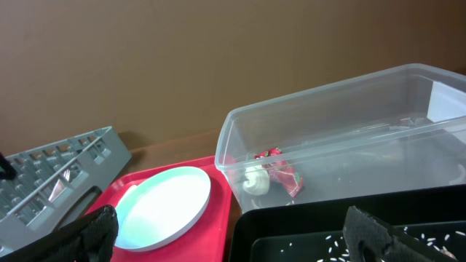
How far ahead, along the approach direction, is the plate at [161, 209] from the gripper fingers in centimeters? Round it.
24
Sideways and up-down adjustment to point the claw at the red serving tray at [199, 246] in centimeters? Round it.
4 left, then 20 down
If the end effector travels 30 centimetres straight along where it's pointed, does it stop short of the red serving tray at [199, 246]?
No
Relative to my fingertips, how far to the side is the plate at [161, 209] in centimeters? Round it.
12 left
